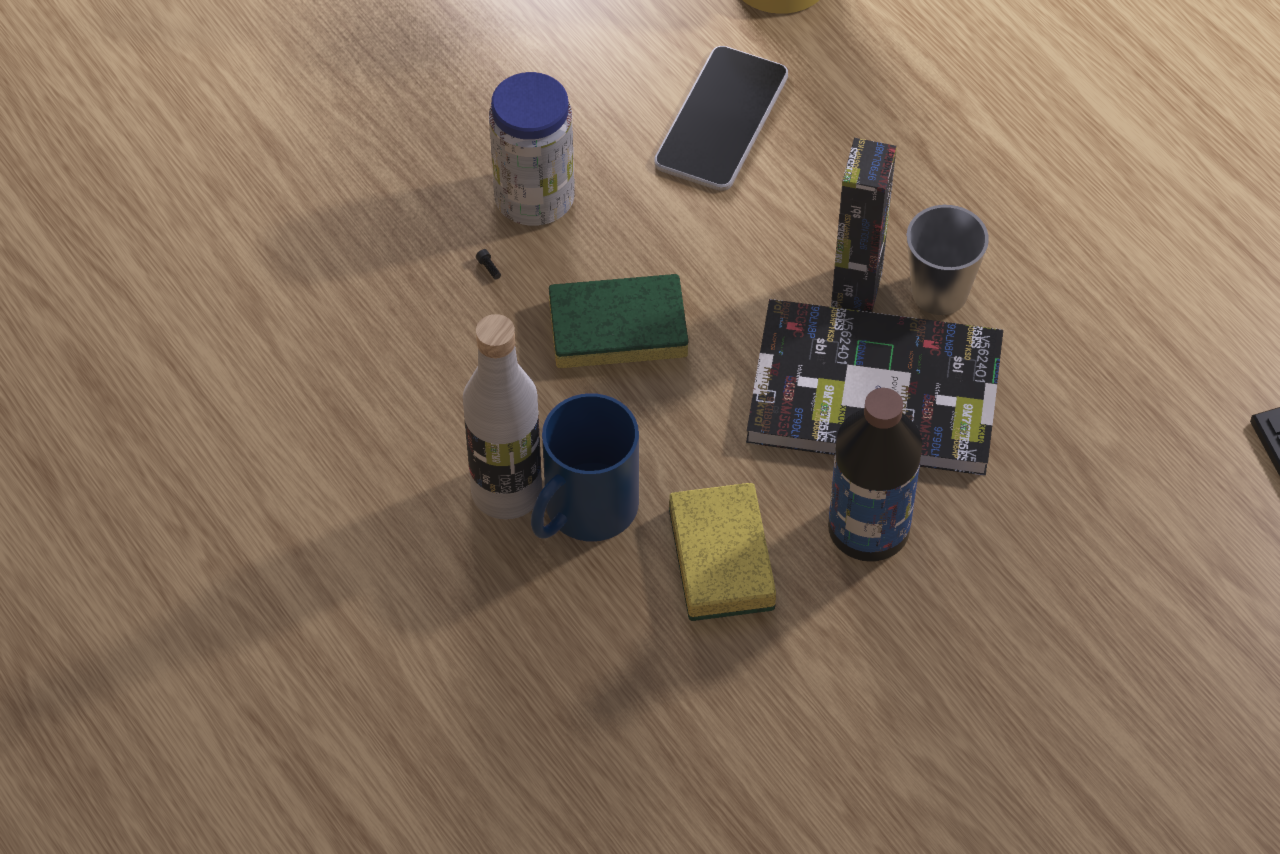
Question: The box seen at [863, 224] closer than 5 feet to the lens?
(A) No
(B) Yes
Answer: (A) No

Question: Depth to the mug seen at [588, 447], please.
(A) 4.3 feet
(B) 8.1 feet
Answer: (B) 8.1 feet

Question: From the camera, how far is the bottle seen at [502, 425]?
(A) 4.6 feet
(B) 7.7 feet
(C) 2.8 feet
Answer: (B) 7.7 feet

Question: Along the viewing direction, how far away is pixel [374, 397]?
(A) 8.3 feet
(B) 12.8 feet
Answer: (A) 8.3 feet

